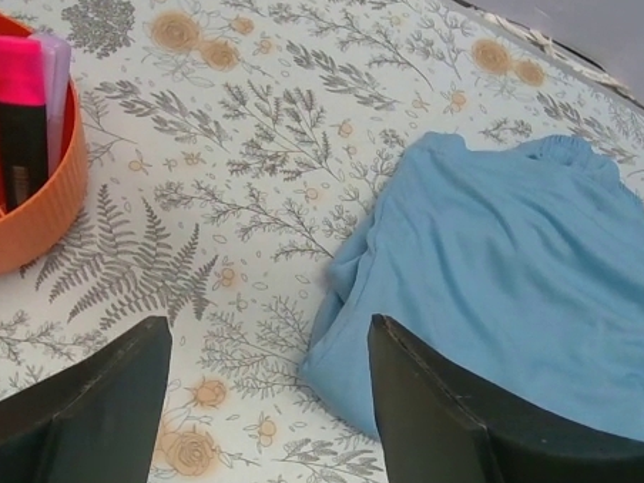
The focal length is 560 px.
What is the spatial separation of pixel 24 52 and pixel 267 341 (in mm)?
230

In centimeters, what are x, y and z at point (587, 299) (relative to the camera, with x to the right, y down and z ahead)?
(19.7, 4.4, 43.3)

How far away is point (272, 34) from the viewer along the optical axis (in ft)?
1.58

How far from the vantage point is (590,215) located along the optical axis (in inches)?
17.09

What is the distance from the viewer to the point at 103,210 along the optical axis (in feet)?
1.27

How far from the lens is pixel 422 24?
20.98 inches

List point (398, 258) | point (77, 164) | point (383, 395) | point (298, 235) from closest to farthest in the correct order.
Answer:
1. point (383, 395)
2. point (77, 164)
3. point (398, 258)
4. point (298, 235)

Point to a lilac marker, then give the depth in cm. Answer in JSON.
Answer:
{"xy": [54, 73], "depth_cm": 29.5}

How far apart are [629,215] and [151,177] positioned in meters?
0.36

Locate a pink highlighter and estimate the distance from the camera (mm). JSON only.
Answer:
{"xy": [19, 87], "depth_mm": 280}

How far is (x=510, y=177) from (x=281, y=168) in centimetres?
17.5

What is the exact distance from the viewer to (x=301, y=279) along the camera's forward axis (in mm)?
410

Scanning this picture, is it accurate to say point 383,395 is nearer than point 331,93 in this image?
Yes

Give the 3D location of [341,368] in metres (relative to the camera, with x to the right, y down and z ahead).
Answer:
(0.012, 0.081, 0.358)

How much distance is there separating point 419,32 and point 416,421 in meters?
0.49

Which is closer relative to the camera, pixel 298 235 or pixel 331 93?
pixel 298 235

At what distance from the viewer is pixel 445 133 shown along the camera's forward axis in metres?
0.49

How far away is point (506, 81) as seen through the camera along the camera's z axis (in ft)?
1.76

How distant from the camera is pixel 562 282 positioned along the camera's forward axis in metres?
0.43
